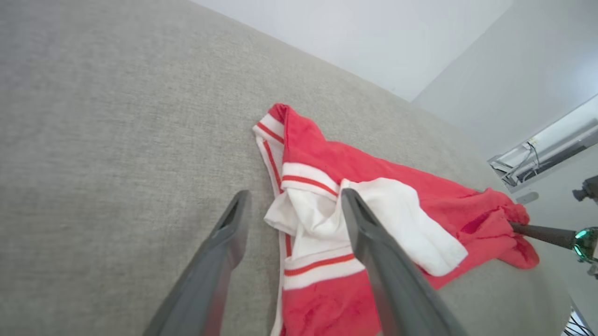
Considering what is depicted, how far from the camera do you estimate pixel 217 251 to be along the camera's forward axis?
0.240ft

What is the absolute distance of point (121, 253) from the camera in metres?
0.112

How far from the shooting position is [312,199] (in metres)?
0.142

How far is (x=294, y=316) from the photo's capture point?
12.2 cm

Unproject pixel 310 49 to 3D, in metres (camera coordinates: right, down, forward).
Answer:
(0.032, -0.280, 0.582)

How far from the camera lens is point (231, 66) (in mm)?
236

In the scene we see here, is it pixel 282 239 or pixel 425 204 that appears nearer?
pixel 282 239

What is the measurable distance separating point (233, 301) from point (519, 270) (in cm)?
41.2

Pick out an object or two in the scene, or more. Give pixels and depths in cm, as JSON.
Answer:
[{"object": "garment", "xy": [327, 154], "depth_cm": 18.2}]

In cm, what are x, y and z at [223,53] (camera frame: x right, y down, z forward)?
(-8.0, -11.4, 24.6)

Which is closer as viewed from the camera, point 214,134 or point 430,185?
point 214,134

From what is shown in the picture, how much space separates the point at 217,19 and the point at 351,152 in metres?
0.235

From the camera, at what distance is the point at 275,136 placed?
0.185 meters

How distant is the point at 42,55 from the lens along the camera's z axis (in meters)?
0.148

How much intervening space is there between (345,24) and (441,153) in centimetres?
37.8

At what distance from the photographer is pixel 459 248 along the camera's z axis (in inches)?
6.85

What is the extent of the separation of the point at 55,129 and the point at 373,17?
0.620 metres

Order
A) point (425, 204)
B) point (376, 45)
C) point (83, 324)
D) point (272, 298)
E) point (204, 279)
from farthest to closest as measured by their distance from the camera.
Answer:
1. point (376, 45)
2. point (425, 204)
3. point (272, 298)
4. point (83, 324)
5. point (204, 279)
